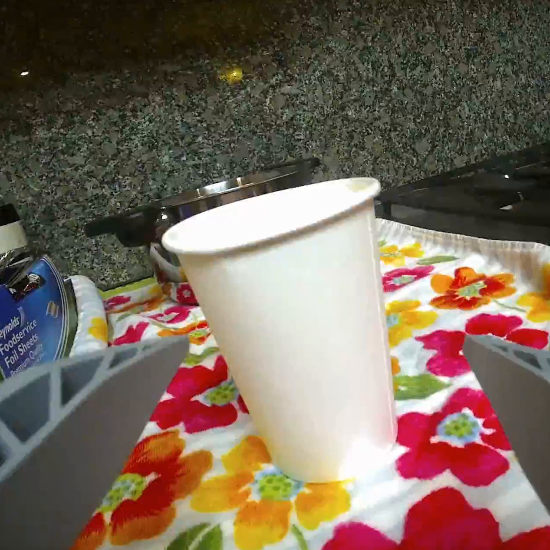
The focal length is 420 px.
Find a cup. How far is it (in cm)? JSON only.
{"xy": [280, 266], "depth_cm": 12.7}
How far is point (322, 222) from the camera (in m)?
0.13
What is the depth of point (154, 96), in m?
0.58
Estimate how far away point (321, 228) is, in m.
0.13
